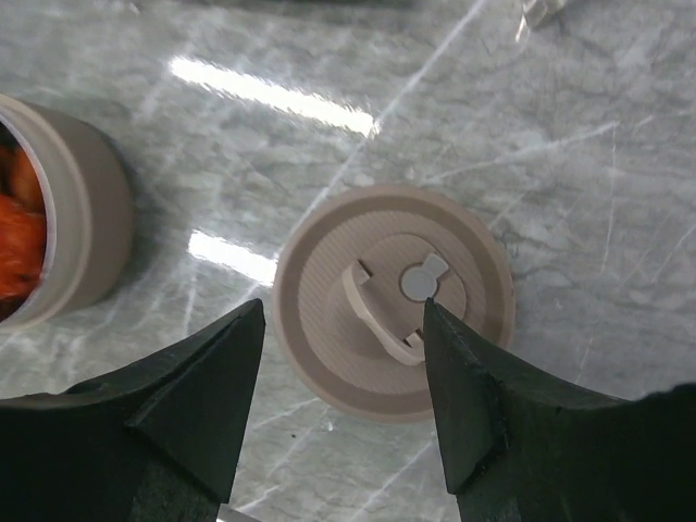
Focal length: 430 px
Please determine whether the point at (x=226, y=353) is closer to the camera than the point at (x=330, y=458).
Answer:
yes
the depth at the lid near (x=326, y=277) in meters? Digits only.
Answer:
0.211
